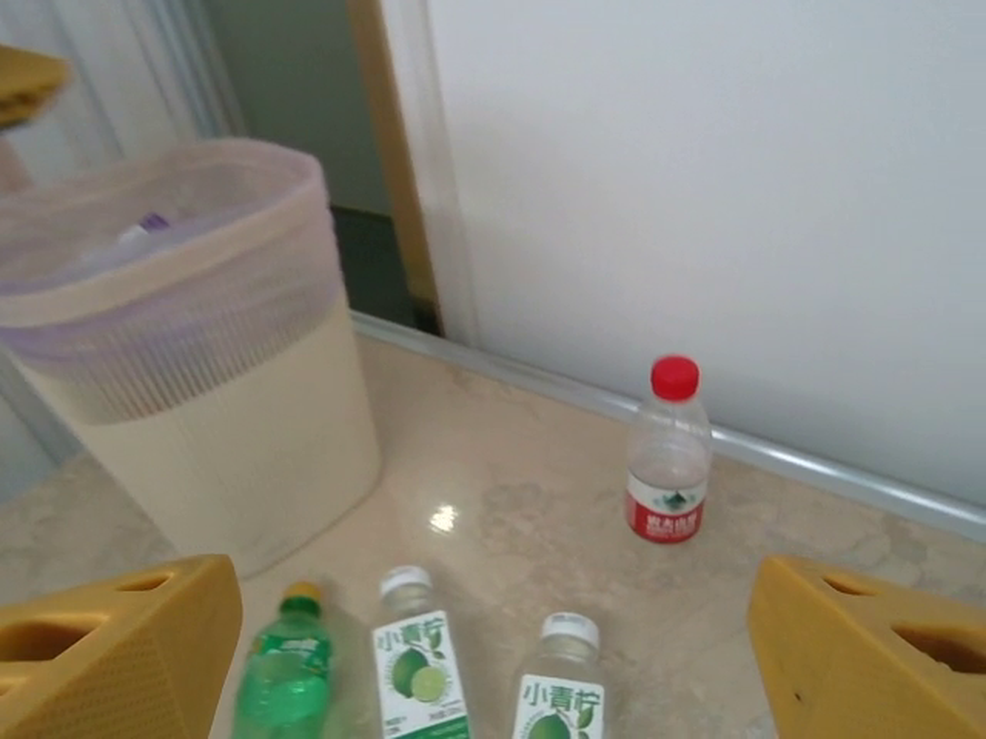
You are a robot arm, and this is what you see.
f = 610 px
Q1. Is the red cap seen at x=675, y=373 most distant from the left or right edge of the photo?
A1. Left

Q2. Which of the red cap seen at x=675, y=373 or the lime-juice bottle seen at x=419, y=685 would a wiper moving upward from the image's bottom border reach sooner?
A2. The lime-juice bottle

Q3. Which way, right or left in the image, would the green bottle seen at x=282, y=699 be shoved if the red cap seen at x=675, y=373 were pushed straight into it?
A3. Left

